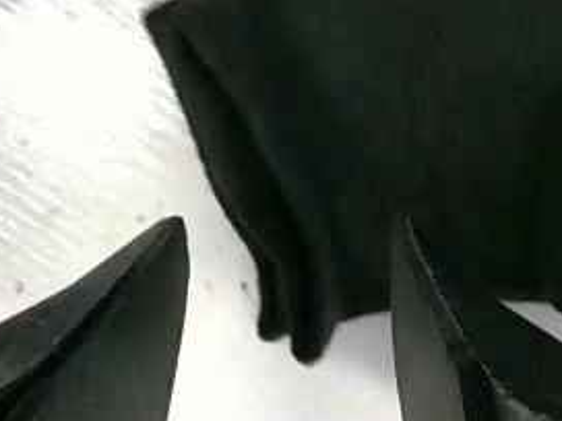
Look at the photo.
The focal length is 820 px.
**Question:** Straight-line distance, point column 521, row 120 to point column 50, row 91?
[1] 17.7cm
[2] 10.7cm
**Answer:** [2]

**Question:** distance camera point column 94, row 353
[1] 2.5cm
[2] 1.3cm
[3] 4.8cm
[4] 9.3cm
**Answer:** [4]

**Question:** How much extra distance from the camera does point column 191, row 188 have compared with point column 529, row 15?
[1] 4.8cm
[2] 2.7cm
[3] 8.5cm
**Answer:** [2]

